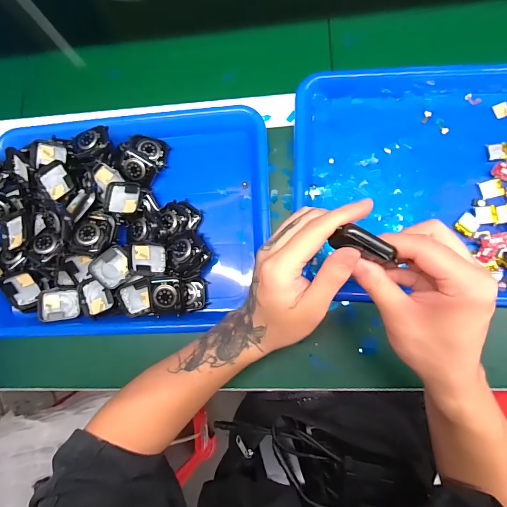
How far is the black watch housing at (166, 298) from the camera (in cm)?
35.2
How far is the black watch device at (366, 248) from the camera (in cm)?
23.1
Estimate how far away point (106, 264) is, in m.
0.35
